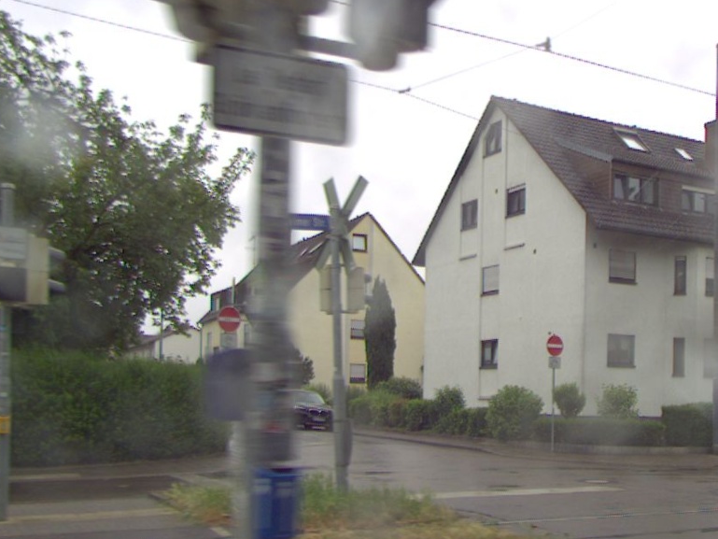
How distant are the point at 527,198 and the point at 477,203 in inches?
137

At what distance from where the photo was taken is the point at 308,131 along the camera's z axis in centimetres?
257

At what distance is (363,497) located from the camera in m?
11.2

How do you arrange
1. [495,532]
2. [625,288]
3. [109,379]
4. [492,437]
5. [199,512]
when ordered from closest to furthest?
1. [495,532]
2. [199,512]
3. [109,379]
4. [492,437]
5. [625,288]

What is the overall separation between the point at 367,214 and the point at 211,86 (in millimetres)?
541

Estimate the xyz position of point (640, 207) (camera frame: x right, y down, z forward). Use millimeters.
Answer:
(9679, -2054, 31335)

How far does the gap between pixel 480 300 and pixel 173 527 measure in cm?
2682

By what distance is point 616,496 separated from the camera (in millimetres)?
13162

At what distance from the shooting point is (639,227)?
3020 centimetres

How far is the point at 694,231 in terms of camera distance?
31.1 meters

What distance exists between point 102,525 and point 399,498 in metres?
3.49

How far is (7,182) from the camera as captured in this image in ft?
57.9

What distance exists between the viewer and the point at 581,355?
98.4ft

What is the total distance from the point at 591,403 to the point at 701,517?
19.4 m

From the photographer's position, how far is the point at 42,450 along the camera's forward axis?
17506 millimetres

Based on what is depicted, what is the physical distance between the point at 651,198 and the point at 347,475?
2289cm

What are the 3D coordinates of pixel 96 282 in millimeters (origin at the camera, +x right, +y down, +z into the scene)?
(-5978, 346, 21886)

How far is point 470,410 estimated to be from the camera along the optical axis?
98.8ft

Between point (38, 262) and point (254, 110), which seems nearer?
point (254, 110)

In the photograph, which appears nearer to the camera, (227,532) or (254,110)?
(254,110)

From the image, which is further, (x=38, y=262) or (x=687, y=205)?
(x=687, y=205)

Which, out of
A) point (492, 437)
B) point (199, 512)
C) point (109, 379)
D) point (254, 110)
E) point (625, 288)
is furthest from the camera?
point (625, 288)

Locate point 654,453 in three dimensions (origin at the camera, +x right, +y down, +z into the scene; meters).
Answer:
(8.25, 4.87, 24.60)
